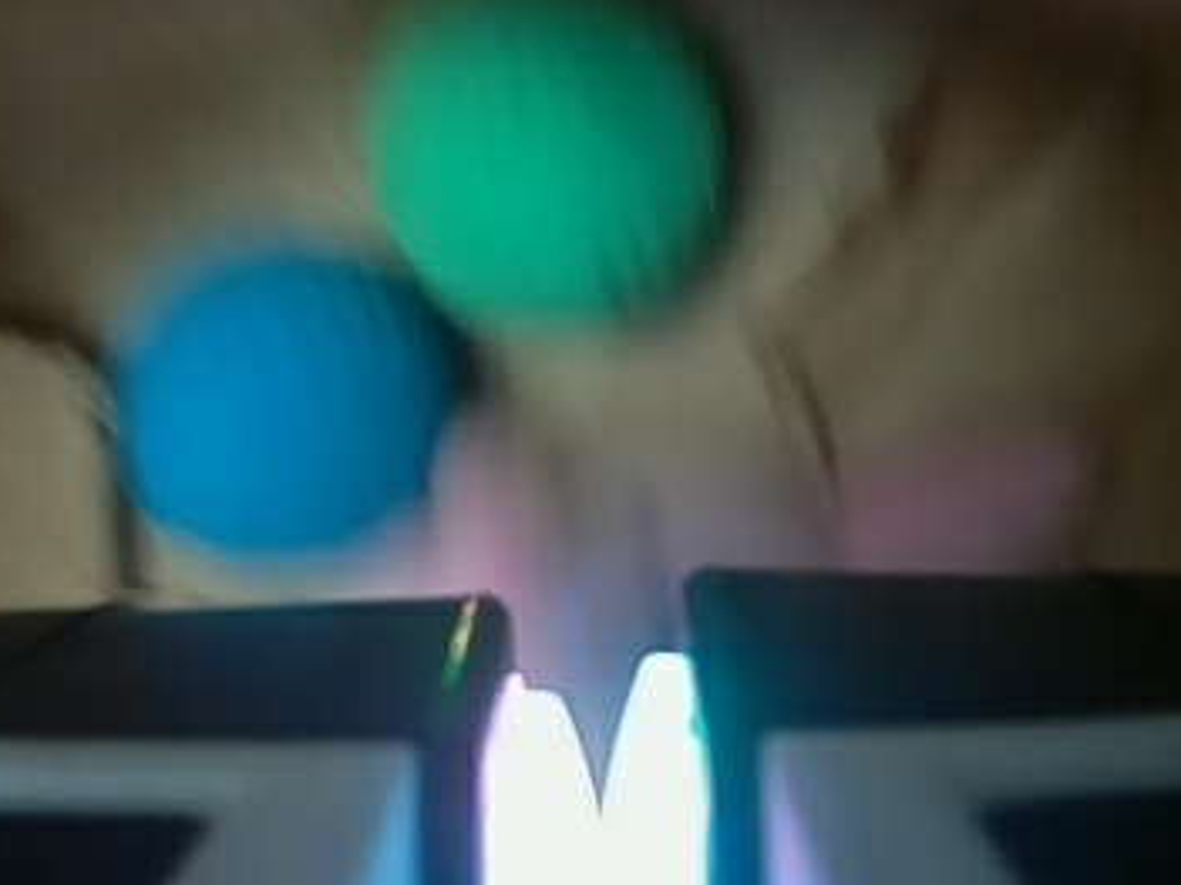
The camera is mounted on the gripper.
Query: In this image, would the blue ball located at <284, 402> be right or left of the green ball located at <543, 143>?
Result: left
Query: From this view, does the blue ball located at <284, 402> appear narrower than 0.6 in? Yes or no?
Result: No
